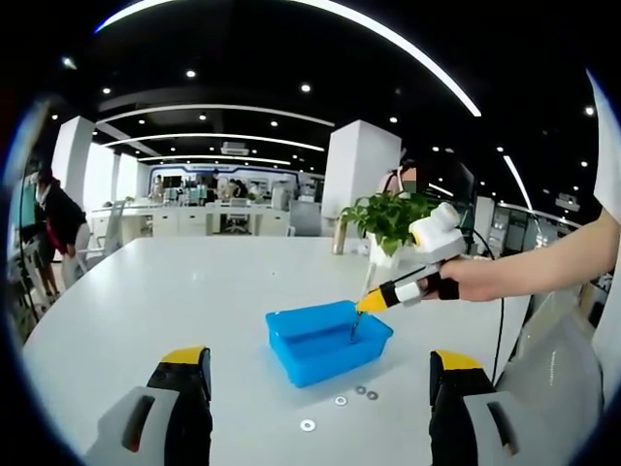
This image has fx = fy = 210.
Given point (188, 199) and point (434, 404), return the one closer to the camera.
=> Point (434, 404).
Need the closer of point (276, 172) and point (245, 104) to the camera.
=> Point (245, 104).
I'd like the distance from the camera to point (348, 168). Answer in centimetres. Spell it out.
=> Three hundred one centimetres.
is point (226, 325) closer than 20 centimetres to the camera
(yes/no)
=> No.
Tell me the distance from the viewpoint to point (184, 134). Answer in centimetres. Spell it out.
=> Three hundred thirty-three centimetres.
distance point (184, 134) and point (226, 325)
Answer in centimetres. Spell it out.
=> Five hundred ten centimetres.
